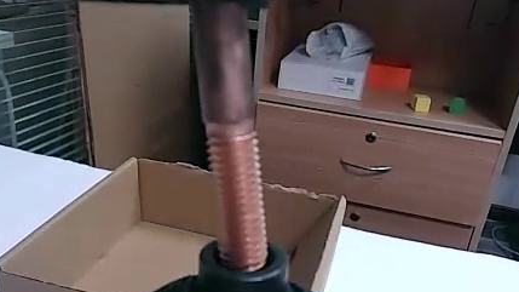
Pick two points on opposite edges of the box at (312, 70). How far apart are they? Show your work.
Actual span ~ 21.2 cm
Endpoints: (281, 66), (366, 77)
Span in pixels = sqrt((366 - 281)**2 + (77 - 66)**2) = 86 px
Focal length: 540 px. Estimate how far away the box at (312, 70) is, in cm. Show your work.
Depth = focal length * actual span / span in pixels = 540 * 21.2 / 86 = 133.1 cm
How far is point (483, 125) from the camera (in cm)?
119.9
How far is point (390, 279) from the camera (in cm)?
39.2
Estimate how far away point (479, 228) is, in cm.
129.8
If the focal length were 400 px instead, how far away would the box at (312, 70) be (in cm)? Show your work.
Depth = focal length * actual span / span in pixels = 400 * 21.2 / 86 = 98.6 cm
